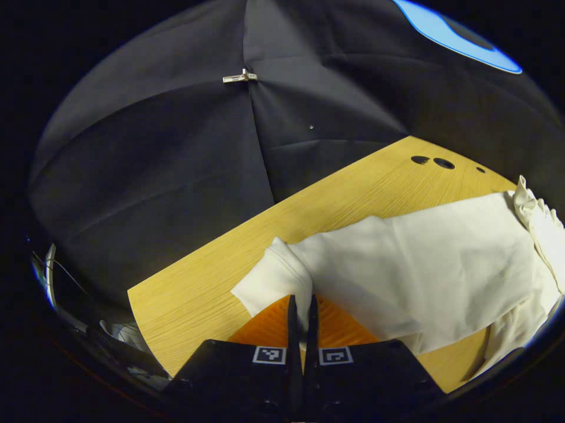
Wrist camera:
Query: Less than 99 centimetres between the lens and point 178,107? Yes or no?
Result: yes
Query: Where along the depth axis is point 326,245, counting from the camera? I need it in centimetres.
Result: around 17.8 centimetres
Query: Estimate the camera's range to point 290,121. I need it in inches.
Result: around 20.2 inches
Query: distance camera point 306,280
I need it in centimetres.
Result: around 14.4 centimetres
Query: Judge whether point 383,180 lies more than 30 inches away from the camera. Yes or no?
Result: no
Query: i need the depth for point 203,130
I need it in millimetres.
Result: around 470 millimetres
